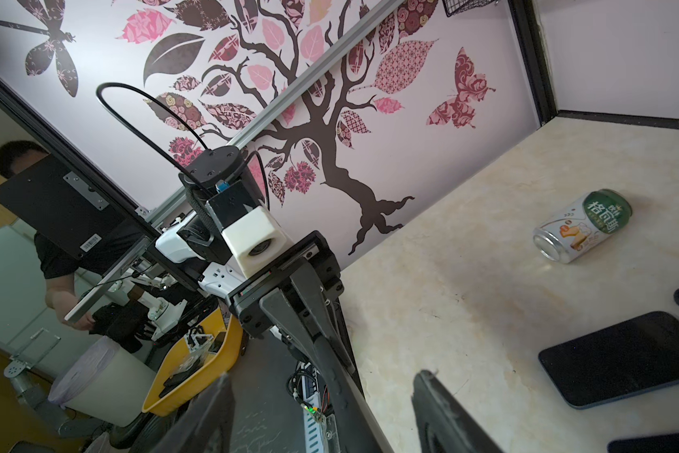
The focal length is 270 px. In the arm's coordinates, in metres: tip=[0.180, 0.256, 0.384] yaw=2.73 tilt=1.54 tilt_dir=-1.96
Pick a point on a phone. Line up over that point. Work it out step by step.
Phone: pixel (645, 353)
Where the gripper would land: (352, 420)
Error right in the picture ≈ 0.219 m
Error up in the picture ≈ 0.148 m
Picture right, in the arm's axes = (cos(yaw), sin(yaw)) = (cos(2.73), sin(2.73)) = (-0.916, 0.400)
Picture up, in the arm's axes = (-sin(yaw), cos(yaw)) = (-0.400, -0.916)
Move = error right × picture right + error up × picture up = 0.219 × (-0.916, 0.400) + 0.148 × (-0.400, -0.916) = (-0.260, -0.048) m
Target = tip + move = (0.180, 0.256) + (-0.260, -0.048) = (-0.080, 0.208) m
Length of the move = √((-0.260)² + (-0.048)²) = 0.264 m
Already lined up (within 0.02 m)? 0.264 ≥ 0.02, so no
